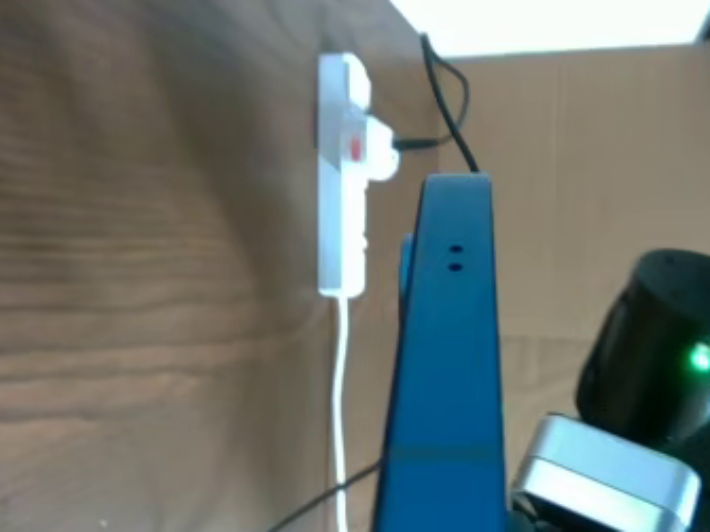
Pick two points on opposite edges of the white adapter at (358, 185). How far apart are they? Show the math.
Real size: about 20.7 cm
Opposite edges: (358, 58), (358, 295)
Size in the image = 295 - 58 = 237 px
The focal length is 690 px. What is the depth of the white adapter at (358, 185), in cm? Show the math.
Distance from the camera = focal length * real size / size in the image = 690 * 20.7 / 237 = 60.3 cm
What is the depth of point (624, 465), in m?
0.165
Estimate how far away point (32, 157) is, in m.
0.286
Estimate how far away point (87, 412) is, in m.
0.324
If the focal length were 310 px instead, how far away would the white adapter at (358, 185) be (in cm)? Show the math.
Distance from the camera = focal length * real size / size in the image = 310 * 20.7 / 237 = 27.1 cm
